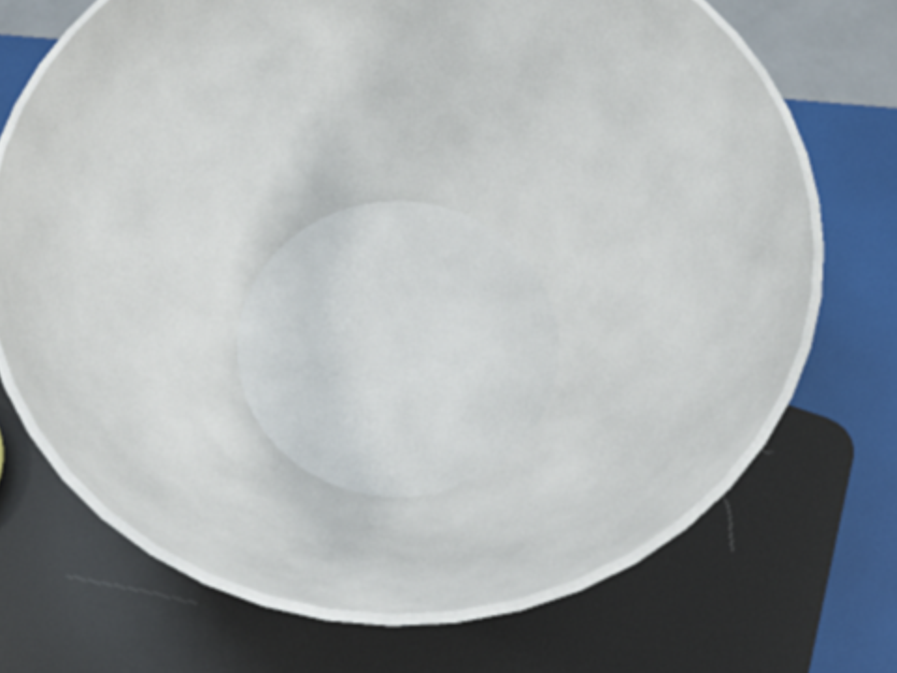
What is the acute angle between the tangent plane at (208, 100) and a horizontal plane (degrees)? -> 59
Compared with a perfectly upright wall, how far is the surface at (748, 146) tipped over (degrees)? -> 18
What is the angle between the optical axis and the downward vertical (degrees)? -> 24
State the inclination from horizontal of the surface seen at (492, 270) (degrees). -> 0
